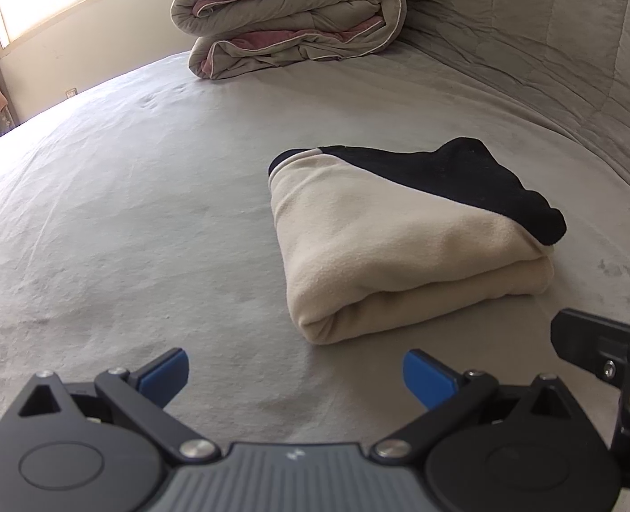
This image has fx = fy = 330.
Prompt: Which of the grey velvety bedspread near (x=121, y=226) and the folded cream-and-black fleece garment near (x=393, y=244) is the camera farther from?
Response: The more distant is the grey velvety bedspread.

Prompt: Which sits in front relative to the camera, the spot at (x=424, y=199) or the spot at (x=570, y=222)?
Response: The nearer one is the spot at (x=424, y=199).

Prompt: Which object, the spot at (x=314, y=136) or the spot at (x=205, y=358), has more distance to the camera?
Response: My answer is the spot at (x=314, y=136).

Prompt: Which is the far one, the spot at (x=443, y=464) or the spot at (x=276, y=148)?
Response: Probably the spot at (x=276, y=148).

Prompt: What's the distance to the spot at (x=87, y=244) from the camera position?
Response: Around 0.303 m.

